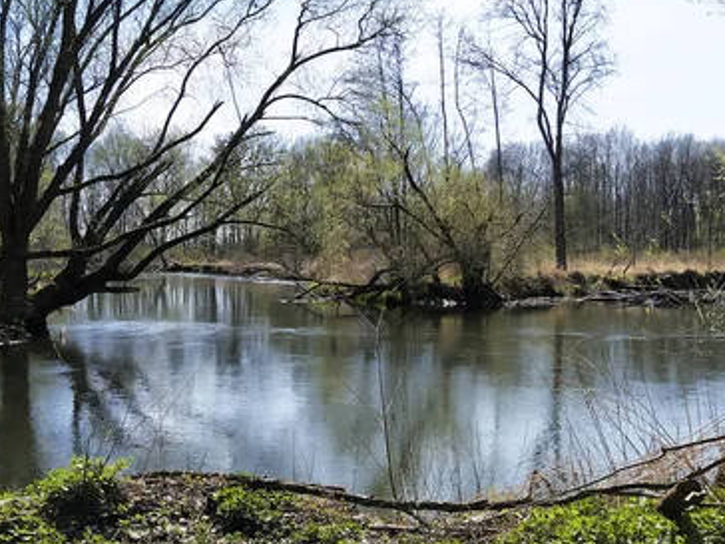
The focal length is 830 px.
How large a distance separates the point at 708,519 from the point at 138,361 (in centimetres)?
1547

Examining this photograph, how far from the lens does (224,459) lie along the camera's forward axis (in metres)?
9.98

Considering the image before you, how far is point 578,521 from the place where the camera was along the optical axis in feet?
15.7

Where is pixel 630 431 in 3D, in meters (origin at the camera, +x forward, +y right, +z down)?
(9.58, 3.07, 1.83)

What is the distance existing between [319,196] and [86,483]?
24221 millimetres

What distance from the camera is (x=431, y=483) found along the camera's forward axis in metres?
8.24

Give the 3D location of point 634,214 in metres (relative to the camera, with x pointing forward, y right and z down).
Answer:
(61.78, 20.15, -4.29)

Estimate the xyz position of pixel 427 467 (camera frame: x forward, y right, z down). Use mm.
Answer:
(9056, 701, 2120)

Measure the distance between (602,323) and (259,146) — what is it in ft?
37.1

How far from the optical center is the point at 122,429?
38.9ft

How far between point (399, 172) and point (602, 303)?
9020 millimetres

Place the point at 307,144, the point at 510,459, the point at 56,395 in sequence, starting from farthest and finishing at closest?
the point at 307,144 → the point at 56,395 → the point at 510,459

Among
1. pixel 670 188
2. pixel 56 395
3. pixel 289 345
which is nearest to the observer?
pixel 56 395

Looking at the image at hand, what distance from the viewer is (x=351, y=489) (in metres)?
8.41

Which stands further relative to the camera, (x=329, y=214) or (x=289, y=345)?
(x=329, y=214)

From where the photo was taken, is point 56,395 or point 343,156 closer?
point 56,395

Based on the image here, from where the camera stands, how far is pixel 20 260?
20.9 meters

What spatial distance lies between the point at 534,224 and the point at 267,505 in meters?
27.3

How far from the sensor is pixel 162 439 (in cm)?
1100

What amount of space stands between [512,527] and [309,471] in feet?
14.1

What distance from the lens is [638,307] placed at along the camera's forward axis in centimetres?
2923

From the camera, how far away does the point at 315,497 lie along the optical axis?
5.90 meters

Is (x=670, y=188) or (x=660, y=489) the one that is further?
(x=670, y=188)
